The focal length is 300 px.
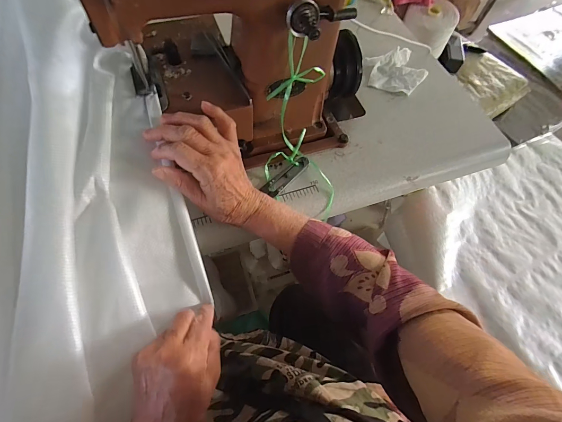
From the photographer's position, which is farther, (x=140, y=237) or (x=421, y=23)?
(x=421, y=23)

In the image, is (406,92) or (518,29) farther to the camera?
(518,29)

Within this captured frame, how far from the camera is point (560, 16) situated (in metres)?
1.566

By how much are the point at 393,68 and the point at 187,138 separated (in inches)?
16.70

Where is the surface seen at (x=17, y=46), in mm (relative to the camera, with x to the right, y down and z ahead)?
(-310, -194, 351)

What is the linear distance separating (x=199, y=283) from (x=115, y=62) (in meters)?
0.290

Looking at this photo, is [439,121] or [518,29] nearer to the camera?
[439,121]

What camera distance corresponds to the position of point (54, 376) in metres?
0.263

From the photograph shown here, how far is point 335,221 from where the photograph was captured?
3.111 ft

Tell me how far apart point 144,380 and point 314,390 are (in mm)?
256

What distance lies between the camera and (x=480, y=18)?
185.9 centimetres

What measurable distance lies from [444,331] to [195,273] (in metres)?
0.253

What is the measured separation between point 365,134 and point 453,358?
33.2 centimetres

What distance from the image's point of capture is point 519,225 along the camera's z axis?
651 millimetres

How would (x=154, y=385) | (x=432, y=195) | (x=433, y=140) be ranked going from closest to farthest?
(x=154, y=385) < (x=433, y=140) < (x=432, y=195)

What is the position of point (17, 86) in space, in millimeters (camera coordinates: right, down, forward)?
(-311, -147, 352)

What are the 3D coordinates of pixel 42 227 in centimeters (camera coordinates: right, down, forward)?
(-22.2, 1.5, 27.8)

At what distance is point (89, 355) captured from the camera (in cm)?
27.5

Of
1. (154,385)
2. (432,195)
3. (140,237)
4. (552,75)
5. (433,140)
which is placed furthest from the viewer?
(552,75)

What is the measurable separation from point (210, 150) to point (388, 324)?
10.12 inches

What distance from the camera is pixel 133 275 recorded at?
300 millimetres

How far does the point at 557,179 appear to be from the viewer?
2.403 ft

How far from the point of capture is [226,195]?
329mm
